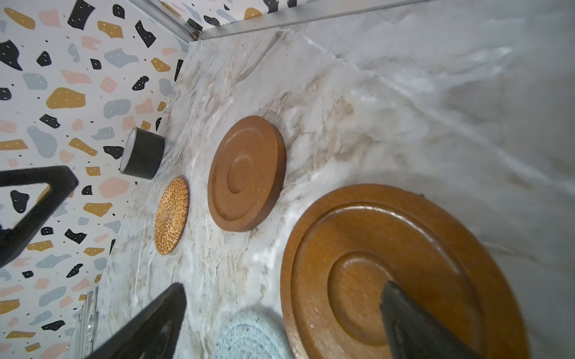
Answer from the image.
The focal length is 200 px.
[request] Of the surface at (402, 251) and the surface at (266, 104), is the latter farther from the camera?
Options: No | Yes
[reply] Yes
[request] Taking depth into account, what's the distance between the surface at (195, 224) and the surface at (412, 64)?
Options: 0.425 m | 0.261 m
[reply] 0.261 m
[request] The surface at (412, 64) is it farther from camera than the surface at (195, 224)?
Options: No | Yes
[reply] No
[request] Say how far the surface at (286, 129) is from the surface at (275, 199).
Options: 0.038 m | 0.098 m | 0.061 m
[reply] 0.061 m
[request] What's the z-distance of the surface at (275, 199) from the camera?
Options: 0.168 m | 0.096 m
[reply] 0.168 m
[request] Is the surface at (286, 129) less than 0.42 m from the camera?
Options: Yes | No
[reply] Yes
